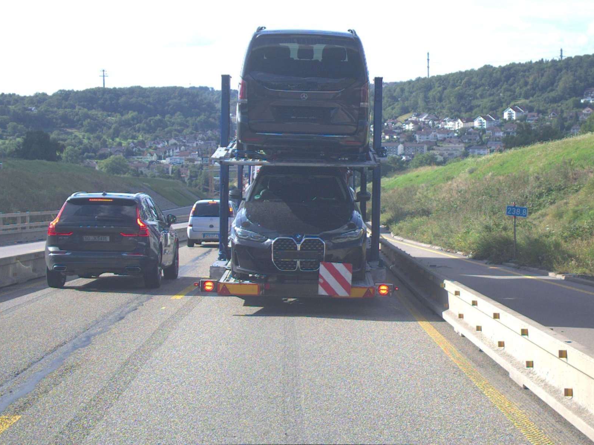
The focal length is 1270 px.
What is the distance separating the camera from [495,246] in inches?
1342

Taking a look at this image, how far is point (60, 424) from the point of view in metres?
8.65

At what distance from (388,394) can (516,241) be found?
24.6 m

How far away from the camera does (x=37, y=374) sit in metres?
10.9

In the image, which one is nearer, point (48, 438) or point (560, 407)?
point (48, 438)

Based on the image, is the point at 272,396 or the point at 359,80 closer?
the point at 272,396

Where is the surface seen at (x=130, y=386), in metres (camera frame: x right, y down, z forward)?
(-1.34, 1.31, 10.24)

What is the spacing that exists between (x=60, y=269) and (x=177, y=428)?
12.5 m

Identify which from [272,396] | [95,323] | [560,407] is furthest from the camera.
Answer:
[95,323]

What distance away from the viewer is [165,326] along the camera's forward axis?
15136 mm

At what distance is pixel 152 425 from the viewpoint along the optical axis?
8.58 m

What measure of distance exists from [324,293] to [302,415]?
7411mm

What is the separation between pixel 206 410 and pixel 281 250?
7176mm

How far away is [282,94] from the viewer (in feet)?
55.4

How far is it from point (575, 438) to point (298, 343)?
554 cm

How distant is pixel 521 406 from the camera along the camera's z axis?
9.46m

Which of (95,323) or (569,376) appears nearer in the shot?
(569,376)

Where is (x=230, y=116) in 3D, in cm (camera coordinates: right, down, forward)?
(-103, -163, 1969)

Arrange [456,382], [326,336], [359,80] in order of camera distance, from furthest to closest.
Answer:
[359,80] → [326,336] → [456,382]

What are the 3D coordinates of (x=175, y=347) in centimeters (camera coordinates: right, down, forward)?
(-124, 127, 1296)

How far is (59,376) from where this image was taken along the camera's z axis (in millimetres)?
10794

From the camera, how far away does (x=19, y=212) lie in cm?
5663

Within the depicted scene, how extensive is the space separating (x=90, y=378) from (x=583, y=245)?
1897cm
